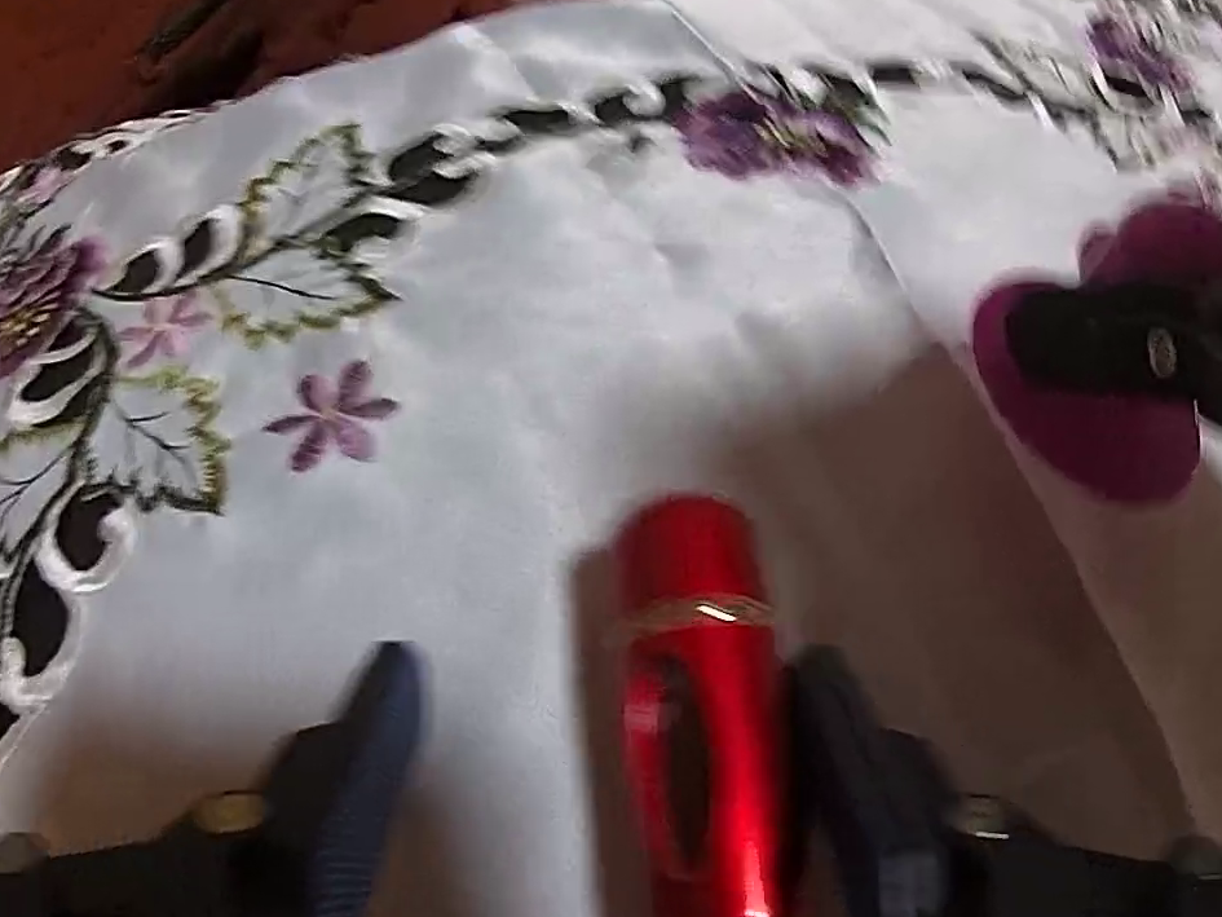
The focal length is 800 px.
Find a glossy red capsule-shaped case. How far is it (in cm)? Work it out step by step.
Position in the image: (706, 724)
Opposite edges: (622, 737), (791, 720)
Apparent size = sqrt((791 - 622)**2 + (737 - 720)**2) = 170 px
Physical size ~ 2.3 cm
Depth = focal length * physical size / apparent size = 800 * 2.3 / 170 = 10.8 cm
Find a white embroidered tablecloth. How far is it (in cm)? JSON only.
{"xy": [556, 321], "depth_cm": 17.6}
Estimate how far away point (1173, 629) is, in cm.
12.5
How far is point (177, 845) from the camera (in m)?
0.07
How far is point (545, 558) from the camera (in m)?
0.14
